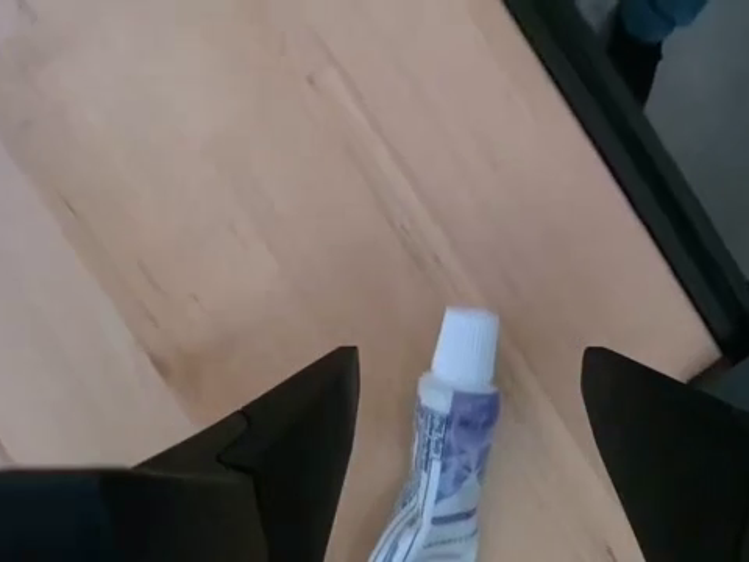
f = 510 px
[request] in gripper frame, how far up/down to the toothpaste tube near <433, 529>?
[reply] 0.051 metres down
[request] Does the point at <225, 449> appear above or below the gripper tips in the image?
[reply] below
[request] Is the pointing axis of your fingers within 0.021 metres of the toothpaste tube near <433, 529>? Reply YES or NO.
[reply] NO
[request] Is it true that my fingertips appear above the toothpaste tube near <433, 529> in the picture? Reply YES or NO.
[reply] YES
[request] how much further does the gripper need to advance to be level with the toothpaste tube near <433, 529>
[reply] 0.006 metres
